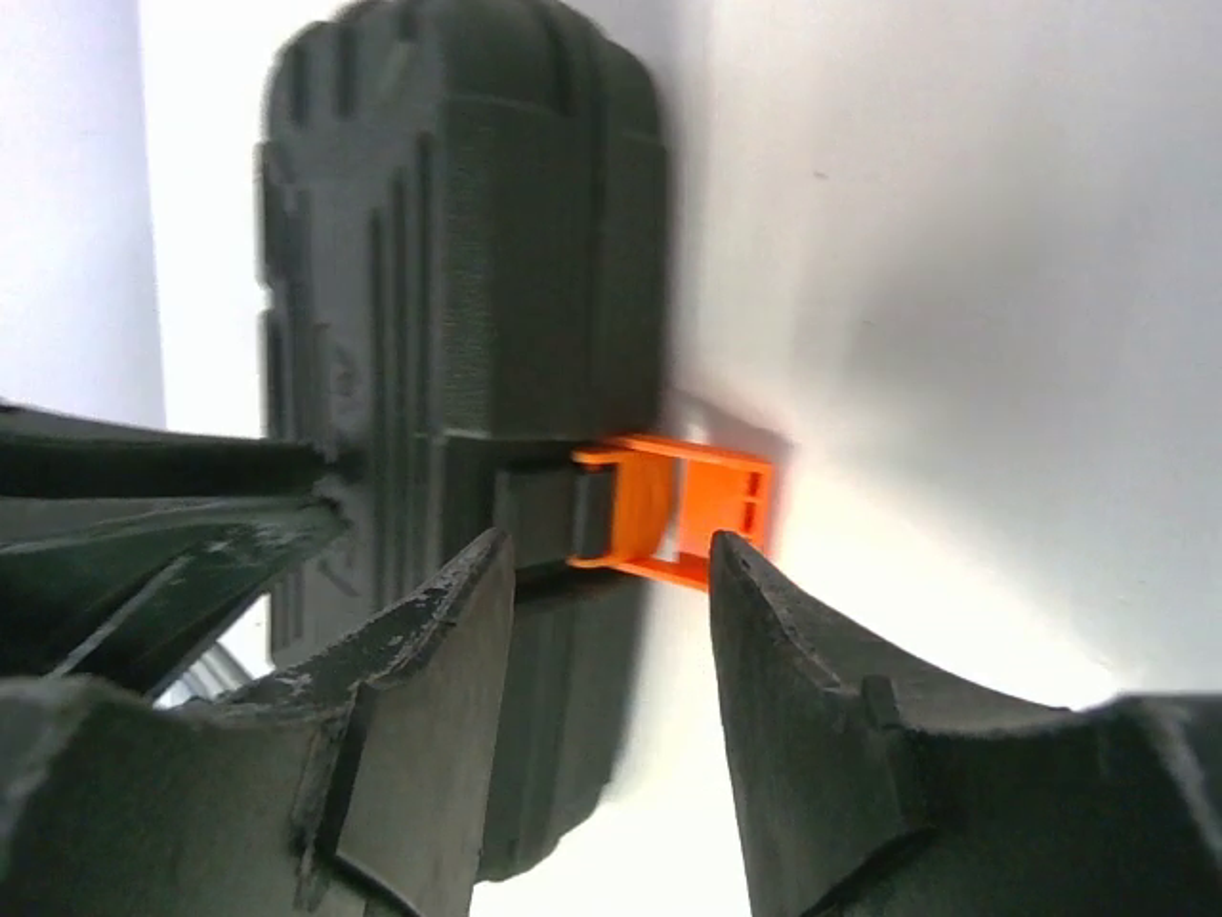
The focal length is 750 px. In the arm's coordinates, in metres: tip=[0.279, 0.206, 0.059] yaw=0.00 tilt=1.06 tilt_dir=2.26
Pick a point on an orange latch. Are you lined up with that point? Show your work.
Orange latch: pixel (722, 486)
Where the gripper would land if lowered vertically: (745, 509)
Gap right in the image ~ -0.007 m
Gap up in the image ~ 0.005 m
Image right, in the arm's axes = (cos(yaw), sin(yaw)) = (cos(0.00), sin(0.00)) = (1.000, 0.000)
Image up, in the arm's axes = (-sin(yaw), cos(yaw)) = (0.000, 1.000)
Move = gap right * image right + gap up * image up = -0.007 * (1.000, 0.000) + 0.005 * (0.000, 1.000) = (-0.007, 0.005) m
New position = tip + move = (0.279, 0.206) + (-0.007, 0.005) = (0.272, 0.211) m
Distance to move = sqrt((-0.007)**2 + 0.005**2) = 0.009 m
Lined up (within 0.02 m)? 0.009 < 0.02, so yes
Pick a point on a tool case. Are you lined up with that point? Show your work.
Tool case: pixel (464, 153)
Where the gripper would land if lowered vertically: (745, 509)
Gap right in the image ~ -0.033 m
Gap up in the image ~ 0.079 m
Image right, in the arm's axes = (cos(yaw), sin(yaw)) = (cos(0.00), sin(0.00)) = (1.000, 0.000)
Image up, in the arm's axes = (-sin(yaw), cos(yaw)) = (0.000, 1.000)
Move = gap right * image right + gap up * image up = -0.033 * (1.000, 0.000) + 0.079 * (0.000, 1.000) = (-0.033, 0.079) m
New position = tip + move = (0.279, 0.206) + (-0.033, 0.079) = (0.246, 0.285) m
Distance to move = sqrt((-0.033)**2 + 0.079**2) = 0.086 m
Lined up (within 0.02 m)? 0.086 >= 0.02, so no
